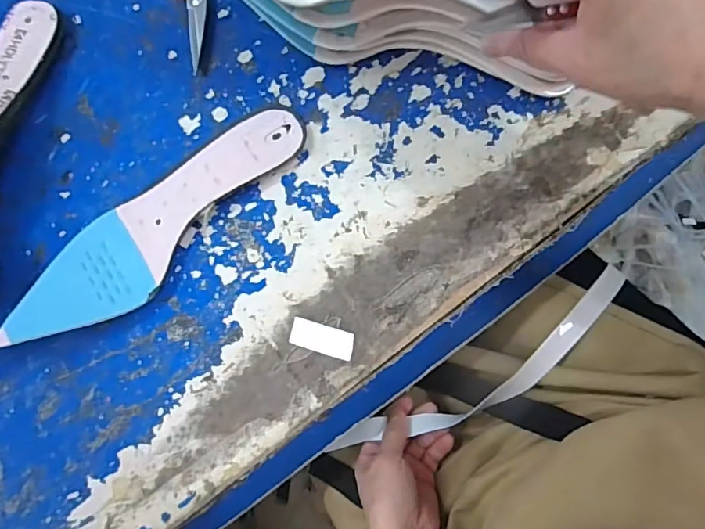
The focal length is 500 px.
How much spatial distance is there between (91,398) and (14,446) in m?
0.07

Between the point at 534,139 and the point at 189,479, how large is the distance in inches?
13.71

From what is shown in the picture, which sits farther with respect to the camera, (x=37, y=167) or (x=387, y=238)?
(x=37, y=167)

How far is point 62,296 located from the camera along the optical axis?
36.5cm

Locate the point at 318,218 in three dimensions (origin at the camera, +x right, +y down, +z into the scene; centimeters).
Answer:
(-2.5, -3.4, 37.5)

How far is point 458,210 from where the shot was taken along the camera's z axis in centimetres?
35.8

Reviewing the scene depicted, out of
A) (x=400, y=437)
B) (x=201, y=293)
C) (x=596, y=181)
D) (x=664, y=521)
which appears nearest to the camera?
(x=664, y=521)

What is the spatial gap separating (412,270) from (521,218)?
0.279ft

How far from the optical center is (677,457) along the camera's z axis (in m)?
0.21

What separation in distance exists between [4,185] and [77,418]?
0.19 meters

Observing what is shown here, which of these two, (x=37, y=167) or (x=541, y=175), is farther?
(x=37, y=167)

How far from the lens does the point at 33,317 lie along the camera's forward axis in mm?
357

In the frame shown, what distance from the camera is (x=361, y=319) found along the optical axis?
1.180ft

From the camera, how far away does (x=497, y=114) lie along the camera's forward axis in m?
0.36

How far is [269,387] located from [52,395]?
17.2 cm

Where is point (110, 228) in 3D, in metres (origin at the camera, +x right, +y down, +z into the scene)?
(-0.184, -0.028, 0.390)

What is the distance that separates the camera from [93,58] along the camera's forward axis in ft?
1.38

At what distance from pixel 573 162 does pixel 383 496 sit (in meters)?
0.29

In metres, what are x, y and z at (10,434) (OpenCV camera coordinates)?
(-0.261, 0.130, 0.394)

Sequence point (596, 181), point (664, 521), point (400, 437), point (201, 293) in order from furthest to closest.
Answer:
point (400, 437) → point (201, 293) → point (596, 181) → point (664, 521)

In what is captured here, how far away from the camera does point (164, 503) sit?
0.37 m

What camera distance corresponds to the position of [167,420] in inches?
14.75
